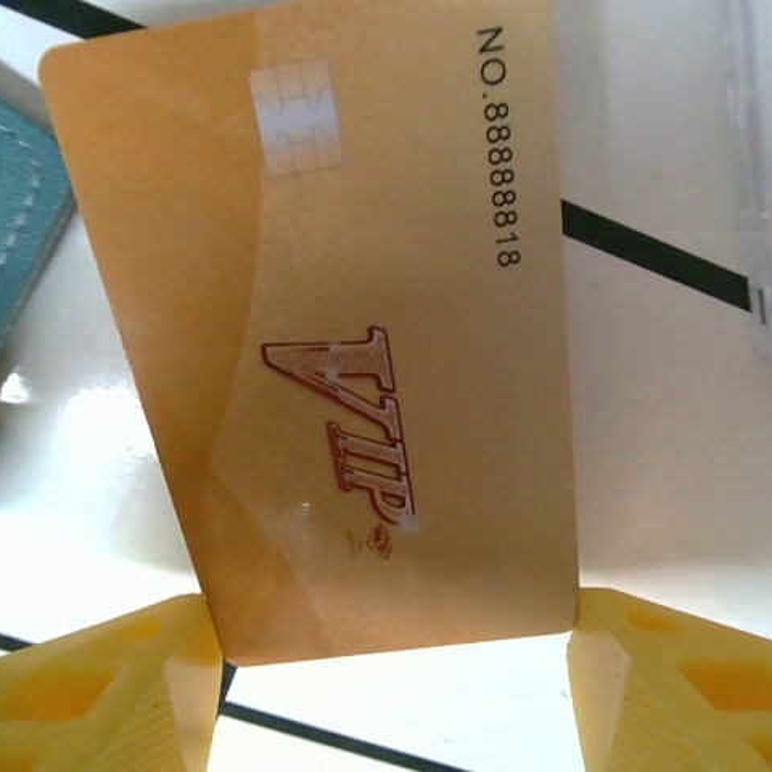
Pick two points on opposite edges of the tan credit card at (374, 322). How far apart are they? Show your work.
Actual size ≈ 5.2 cm
Endpoints: (126, 348), (562, 303)
Apparent size = √((562 - 126)² + (348 - 303)²) = 438 px
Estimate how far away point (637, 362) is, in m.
0.089
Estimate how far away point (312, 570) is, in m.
0.088
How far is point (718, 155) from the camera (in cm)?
7.8
